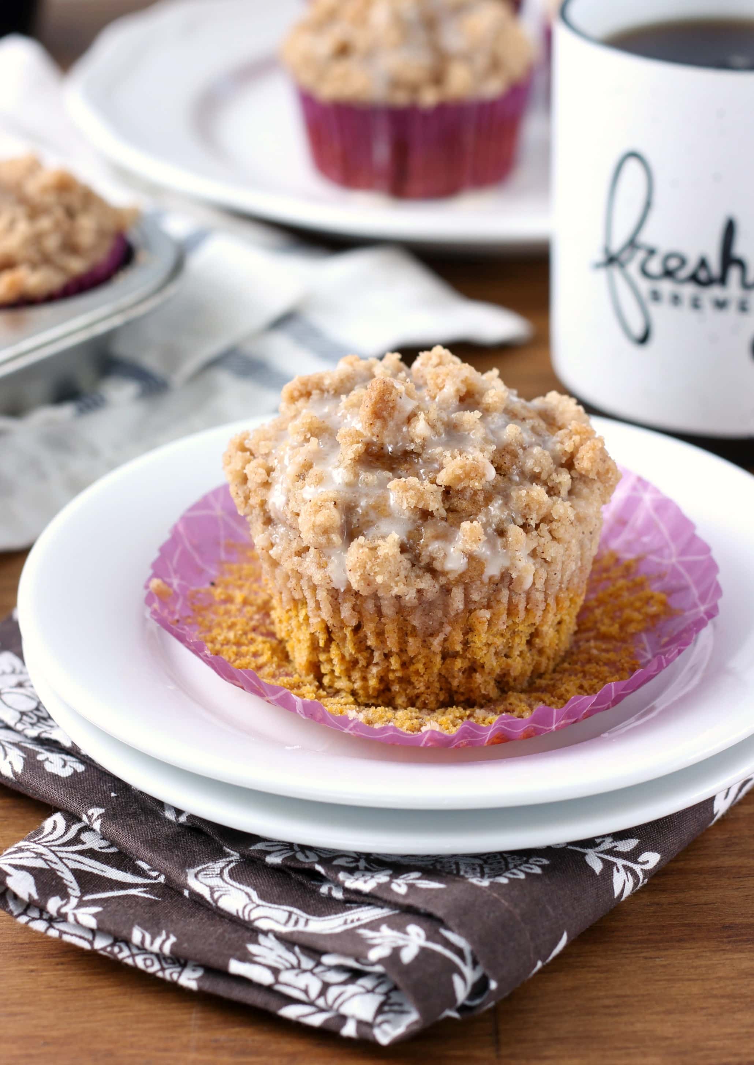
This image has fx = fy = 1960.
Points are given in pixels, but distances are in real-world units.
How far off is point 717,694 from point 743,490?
2.5 in
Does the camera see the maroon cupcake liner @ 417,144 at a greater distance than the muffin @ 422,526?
Yes
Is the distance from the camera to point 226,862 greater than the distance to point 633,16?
No
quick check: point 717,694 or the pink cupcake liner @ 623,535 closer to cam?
Point 717,694
